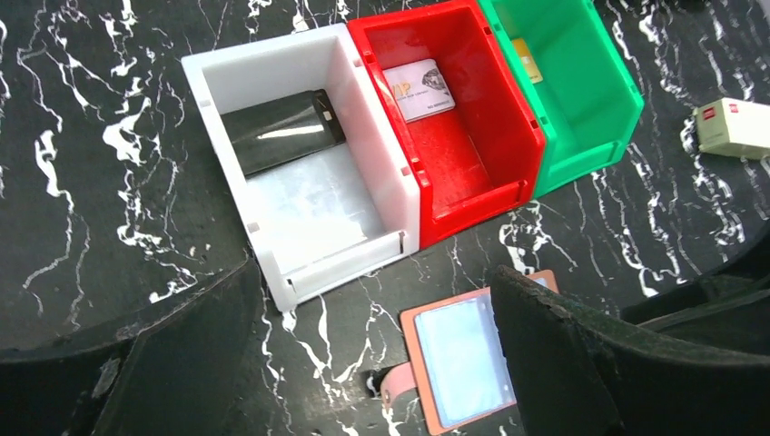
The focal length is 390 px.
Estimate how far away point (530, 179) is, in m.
0.341
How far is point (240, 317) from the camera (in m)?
0.130
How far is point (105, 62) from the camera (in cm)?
31.8
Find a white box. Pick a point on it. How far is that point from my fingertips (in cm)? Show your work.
Where the fingertips would meet: at (371, 268), depth ≈ 14.9 cm
White box: at (247, 74), depth ≈ 28.5 cm
Ahead = object depth − fingertip depth = 28.5 − 14.9 = 13.6 cm
Right of the fingertips ≈ -9.3 cm
Down from the fingertips ≈ -12.5 cm
Total distance = √(ahead² + right² + down²) = √(13.6² + (-9.3)² + (-12.5)²) = 20.7 cm
